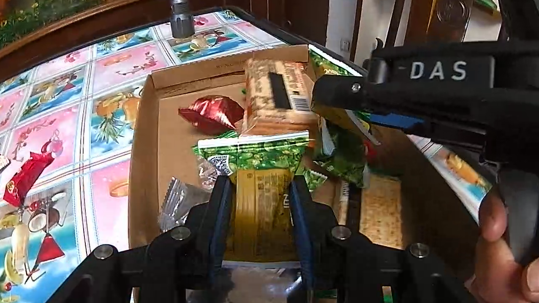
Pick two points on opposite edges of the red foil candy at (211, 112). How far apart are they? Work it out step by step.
True span ≈ 3.8 cm
Edge pixels: (198, 129), (224, 96)
Span in the image = √((224 − 198)² + (129 − 96)²) = 42 px
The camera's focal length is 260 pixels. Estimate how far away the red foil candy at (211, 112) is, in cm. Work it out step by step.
Depth = focal length × true span ÷ span in the image = 260 × 3.8 ÷ 42 = 23.5 cm
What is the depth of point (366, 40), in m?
1.266
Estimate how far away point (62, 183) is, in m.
0.190
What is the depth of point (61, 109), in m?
0.290
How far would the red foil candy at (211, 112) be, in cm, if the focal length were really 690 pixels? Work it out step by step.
Depth = focal length × true span ÷ span in the image = 690 × 3.8 ÷ 42 = 62.4 cm
